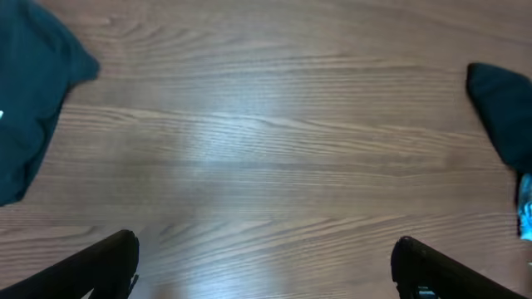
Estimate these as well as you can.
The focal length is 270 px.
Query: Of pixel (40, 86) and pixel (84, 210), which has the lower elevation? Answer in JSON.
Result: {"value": "pixel (84, 210)"}
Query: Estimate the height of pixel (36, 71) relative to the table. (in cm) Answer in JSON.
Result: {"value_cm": 4}
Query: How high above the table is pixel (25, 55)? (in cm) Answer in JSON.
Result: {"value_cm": 4}
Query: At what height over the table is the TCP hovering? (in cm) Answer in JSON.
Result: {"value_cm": 32}
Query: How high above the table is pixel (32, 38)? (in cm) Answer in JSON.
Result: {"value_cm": 4}
